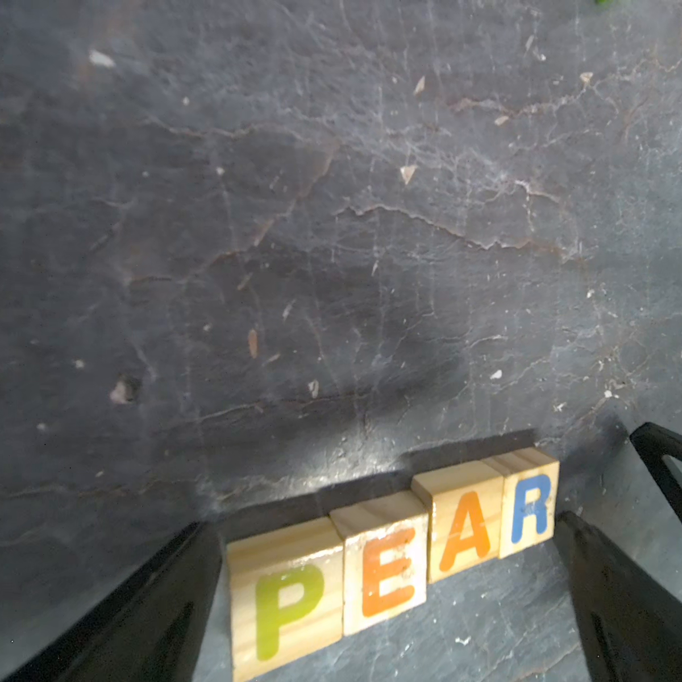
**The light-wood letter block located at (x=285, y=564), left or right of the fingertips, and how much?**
2.8cm left.

